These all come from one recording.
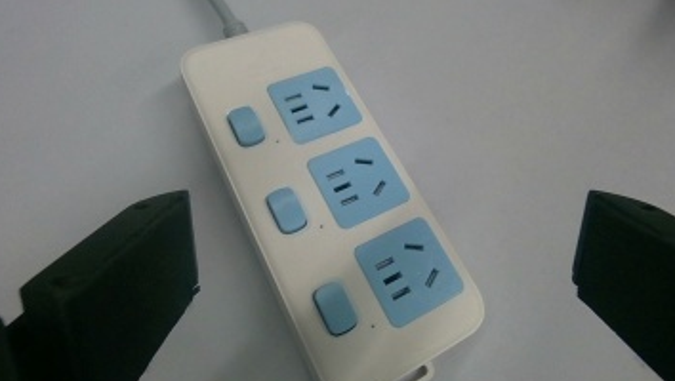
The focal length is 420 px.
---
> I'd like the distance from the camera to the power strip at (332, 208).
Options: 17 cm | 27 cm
17 cm
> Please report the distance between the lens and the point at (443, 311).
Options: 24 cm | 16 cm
16 cm
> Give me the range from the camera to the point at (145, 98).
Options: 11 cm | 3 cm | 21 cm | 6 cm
21 cm
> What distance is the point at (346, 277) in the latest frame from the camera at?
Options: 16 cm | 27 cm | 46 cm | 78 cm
16 cm
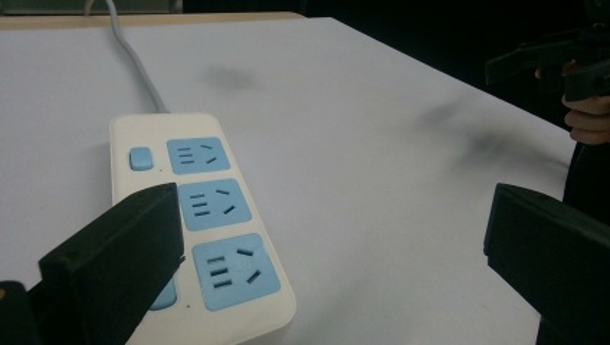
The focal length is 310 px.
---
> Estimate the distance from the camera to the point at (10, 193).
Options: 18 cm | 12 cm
18 cm
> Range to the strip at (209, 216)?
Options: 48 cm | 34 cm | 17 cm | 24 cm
17 cm
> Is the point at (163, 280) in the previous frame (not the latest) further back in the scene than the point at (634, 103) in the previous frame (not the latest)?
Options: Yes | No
No
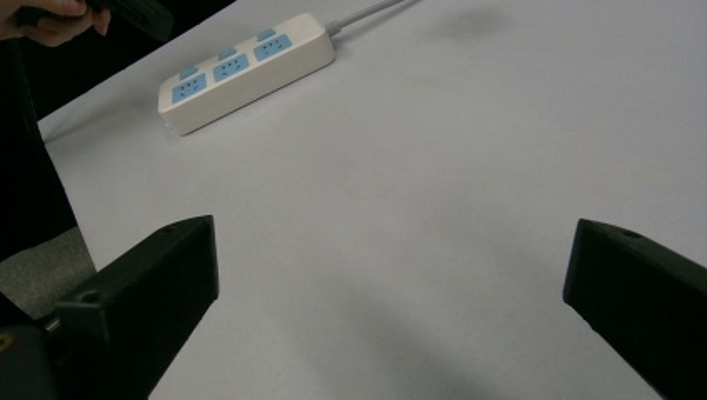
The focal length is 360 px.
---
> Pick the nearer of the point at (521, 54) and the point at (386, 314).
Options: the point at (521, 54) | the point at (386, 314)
the point at (386, 314)
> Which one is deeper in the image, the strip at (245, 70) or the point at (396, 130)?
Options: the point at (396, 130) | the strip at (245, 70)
the strip at (245, 70)
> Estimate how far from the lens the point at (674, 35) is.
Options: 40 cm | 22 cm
22 cm
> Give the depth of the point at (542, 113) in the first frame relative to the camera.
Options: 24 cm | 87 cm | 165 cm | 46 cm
24 cm
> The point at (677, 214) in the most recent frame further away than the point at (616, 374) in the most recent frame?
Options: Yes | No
Yes
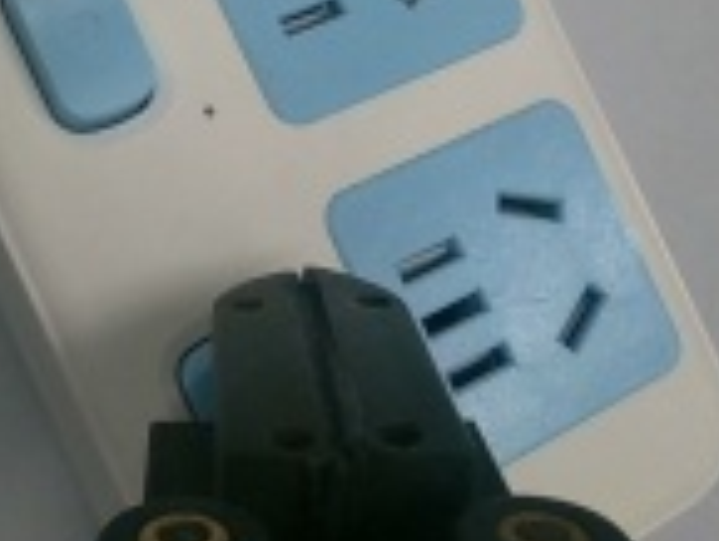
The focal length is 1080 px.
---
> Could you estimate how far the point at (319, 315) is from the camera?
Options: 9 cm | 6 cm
9 cm
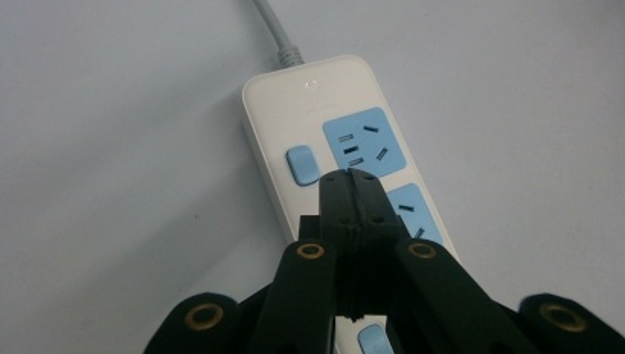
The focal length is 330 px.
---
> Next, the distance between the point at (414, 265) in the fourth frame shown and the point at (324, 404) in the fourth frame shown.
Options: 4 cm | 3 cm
4 cm
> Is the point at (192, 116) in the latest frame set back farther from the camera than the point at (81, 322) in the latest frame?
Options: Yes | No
Yes
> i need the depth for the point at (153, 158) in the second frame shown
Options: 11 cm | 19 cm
19 cm
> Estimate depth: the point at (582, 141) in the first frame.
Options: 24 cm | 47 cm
24 cm
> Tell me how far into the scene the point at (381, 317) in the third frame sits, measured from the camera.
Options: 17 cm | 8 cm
17 cm
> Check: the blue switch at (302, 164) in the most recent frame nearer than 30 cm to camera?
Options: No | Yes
Yes
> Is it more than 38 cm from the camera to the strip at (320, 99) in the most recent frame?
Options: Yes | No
No
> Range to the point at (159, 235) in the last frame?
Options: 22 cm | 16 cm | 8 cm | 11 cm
16 cm
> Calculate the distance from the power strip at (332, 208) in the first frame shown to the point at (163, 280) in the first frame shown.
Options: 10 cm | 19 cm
10 cm
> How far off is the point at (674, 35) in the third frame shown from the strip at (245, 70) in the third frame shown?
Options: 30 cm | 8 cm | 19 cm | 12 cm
30 cm
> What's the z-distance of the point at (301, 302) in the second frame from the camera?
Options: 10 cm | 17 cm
17 cm
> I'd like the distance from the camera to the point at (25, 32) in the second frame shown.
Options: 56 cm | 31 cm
31 cm
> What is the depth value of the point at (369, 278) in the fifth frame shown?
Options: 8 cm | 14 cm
8 cm
